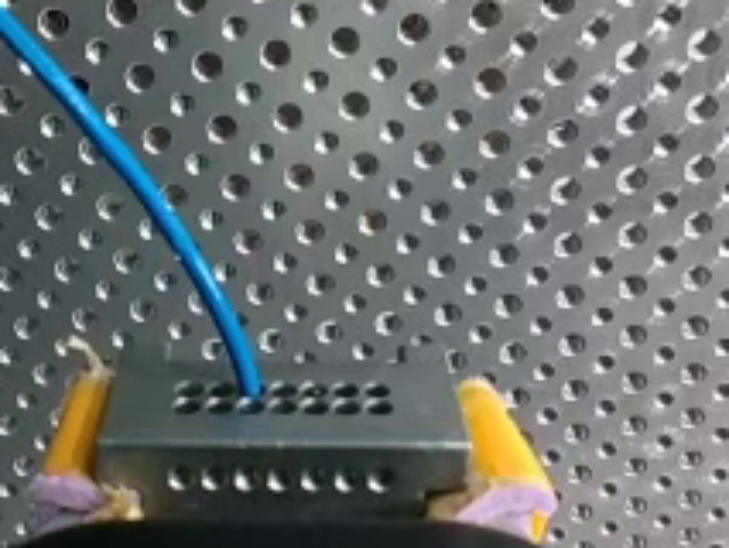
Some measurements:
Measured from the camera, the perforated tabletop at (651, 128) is 0.317 metres away.
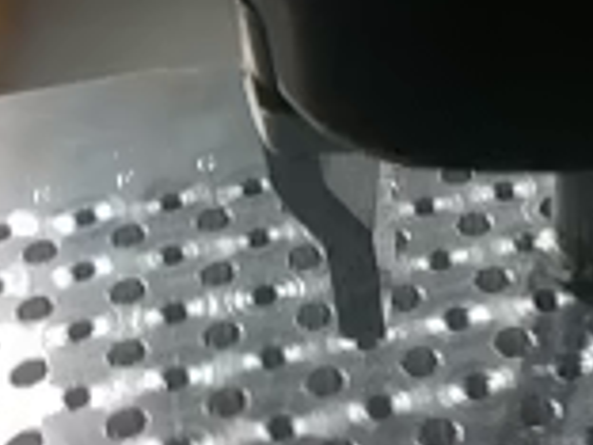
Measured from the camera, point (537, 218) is 0.266 metres away.
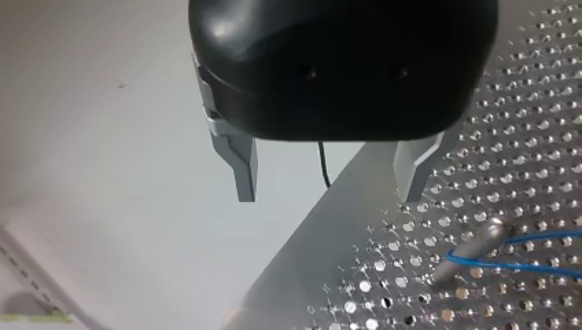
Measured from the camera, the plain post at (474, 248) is 0.210 metres away.
